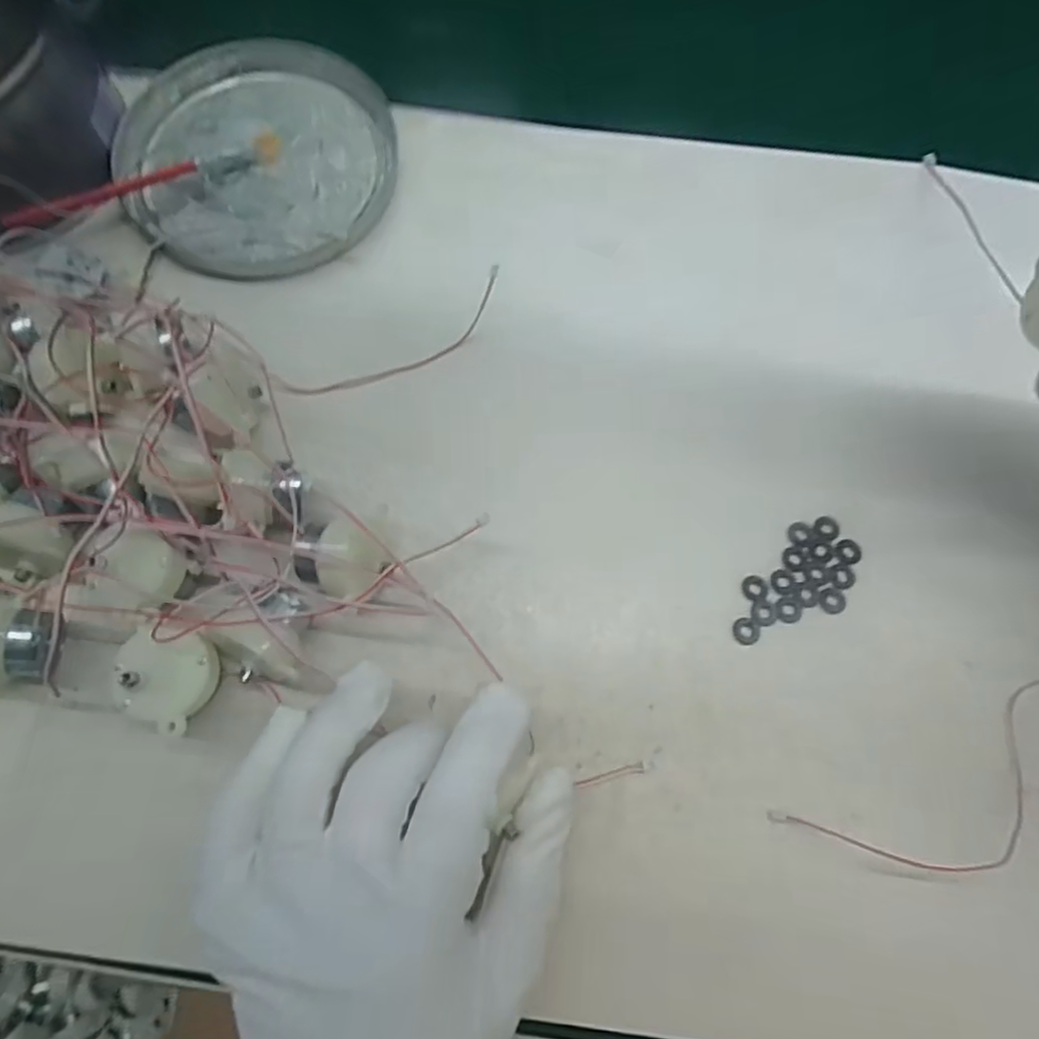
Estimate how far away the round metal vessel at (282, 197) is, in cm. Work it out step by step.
Opposite edges: (110, 159), (398, 159)
Real size ≈ 14.0 cm
Size in pixels = 398 - 110 = 288 px
Focal length ≈ 650 px
Depth = focal length × real size / size in pixels = 650 × 14.0 / 288 = 31.6 cm
